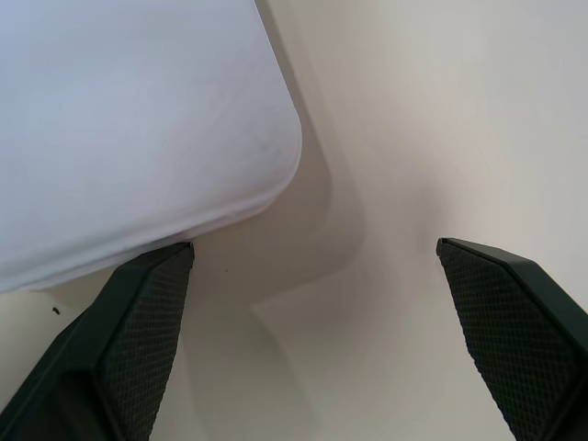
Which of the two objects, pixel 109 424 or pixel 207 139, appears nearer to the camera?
pixel 109 424

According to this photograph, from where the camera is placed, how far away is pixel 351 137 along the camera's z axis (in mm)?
113

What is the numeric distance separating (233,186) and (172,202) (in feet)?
0.048

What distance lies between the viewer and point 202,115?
85 millimetres

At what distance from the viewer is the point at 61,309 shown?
0.306 ft

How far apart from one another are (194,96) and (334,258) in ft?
0.192

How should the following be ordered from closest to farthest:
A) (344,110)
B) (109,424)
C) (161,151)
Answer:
(109,424) < (161,151) < (344,110)

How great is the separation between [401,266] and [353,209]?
0.023 meters

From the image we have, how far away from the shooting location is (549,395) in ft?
0.200

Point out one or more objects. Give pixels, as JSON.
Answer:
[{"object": "box", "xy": [139, 119]}]

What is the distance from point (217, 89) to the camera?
8.7 centimetres

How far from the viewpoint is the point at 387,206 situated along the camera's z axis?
11.3cm

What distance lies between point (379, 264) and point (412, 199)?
0.023m

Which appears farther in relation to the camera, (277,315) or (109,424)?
(277,315)

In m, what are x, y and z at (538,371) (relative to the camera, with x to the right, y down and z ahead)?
(0.044, 0.027, 0.063)

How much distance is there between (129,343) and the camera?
0.061m

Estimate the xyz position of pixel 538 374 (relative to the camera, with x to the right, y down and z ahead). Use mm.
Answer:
(44, 27, 63)

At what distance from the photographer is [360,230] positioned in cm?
11.0
